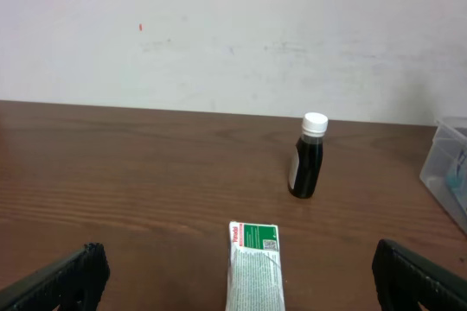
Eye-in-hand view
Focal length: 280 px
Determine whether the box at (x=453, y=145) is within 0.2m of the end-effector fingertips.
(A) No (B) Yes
A
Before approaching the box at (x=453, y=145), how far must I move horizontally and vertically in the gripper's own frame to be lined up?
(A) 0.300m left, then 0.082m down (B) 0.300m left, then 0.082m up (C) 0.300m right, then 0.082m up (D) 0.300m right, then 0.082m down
D
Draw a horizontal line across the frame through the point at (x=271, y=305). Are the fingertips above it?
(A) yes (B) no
A
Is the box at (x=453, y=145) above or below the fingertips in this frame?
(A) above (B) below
A
